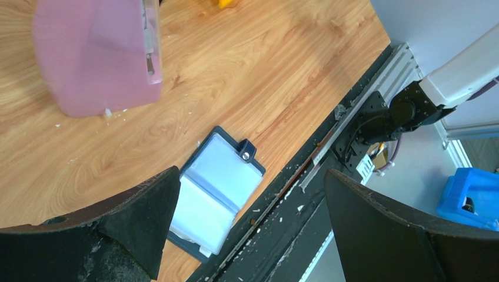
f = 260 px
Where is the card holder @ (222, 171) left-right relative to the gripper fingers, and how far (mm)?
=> left by 42 mm
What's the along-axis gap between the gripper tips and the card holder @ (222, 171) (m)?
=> about 0.107 m
